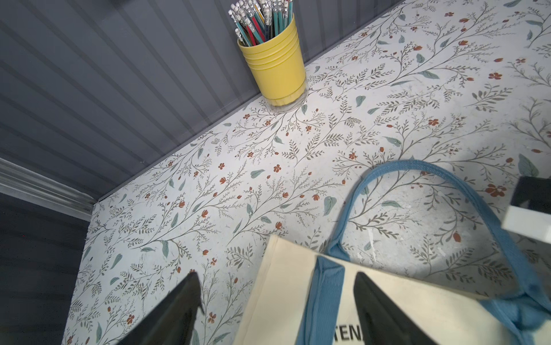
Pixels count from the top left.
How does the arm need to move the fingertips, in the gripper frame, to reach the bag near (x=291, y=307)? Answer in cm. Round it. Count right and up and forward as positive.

(2, -14, 7)

